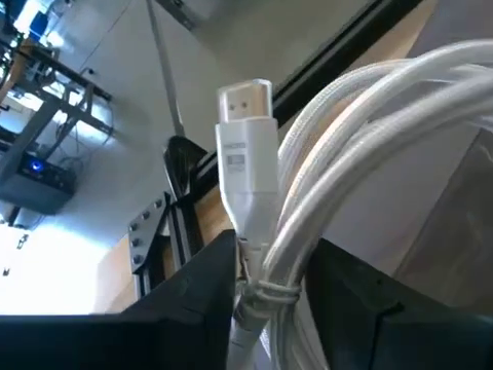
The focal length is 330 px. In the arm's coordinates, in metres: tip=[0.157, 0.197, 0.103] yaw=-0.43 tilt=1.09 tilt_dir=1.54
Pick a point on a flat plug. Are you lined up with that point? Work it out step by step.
Flat plug: at (247, 134)
Where the gripper would land if lowered straight down: (269, 246)
Gap right in the picture ≈ 0.016 m (measured parallel to the ground, though from here the point appears left of the landing spot)
Gap up in the picture ≈ 0.016 m
Picture right, in the arm's axes = (cos(yaw), sin(yaw)) = (cos(-0.43), sin(-0.43)) = (0.909, -0.417)
Picture up, in the arm's axes = (-sin(yaw), cos(yaw)) = (0.417, 0.909)
Move = gap right × picture right + gap up × picture up = 0.016 × (0.909, -0.417) + 0.016 × (0.417, 0.909) = (0.021, 0.008) m
Target = tip + move = (0.157, 0.197) + (0.021, 0.008) = (0.178, 0.205) m
Length of the move = √(0.021² + 0.008²) = 0.022 m
Lined up (within 0.02 m)? 0.022 ≥ 0.02, so no
